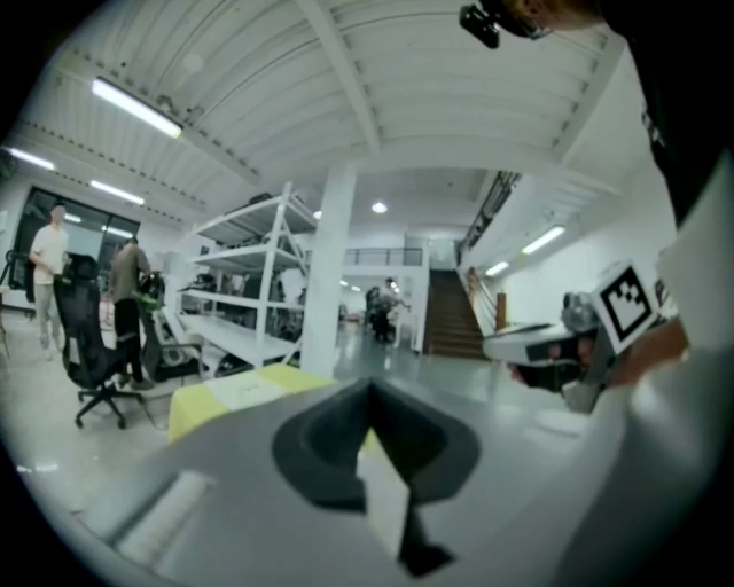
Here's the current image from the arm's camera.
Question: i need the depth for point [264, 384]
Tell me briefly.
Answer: The distance from the camera to point [264, 384] is 25.0 in.

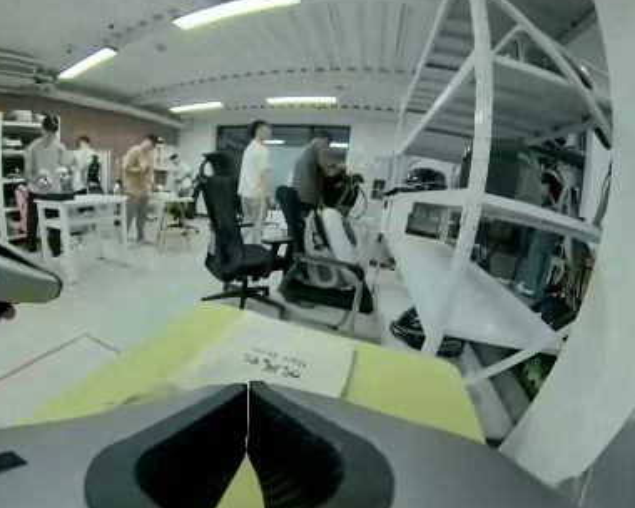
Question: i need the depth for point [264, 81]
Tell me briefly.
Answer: The distance from the camera to point [264, 81] is 148.0 in.

